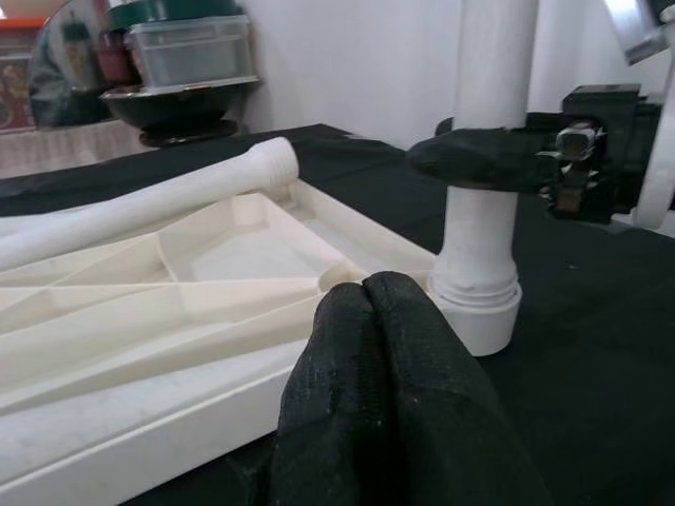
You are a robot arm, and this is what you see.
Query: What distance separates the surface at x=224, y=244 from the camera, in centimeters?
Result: Maybe 39.6 centimeters.
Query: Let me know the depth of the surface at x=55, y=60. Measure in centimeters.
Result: Maybe 117.8 centimeters.
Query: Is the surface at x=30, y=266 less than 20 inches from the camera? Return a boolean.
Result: true
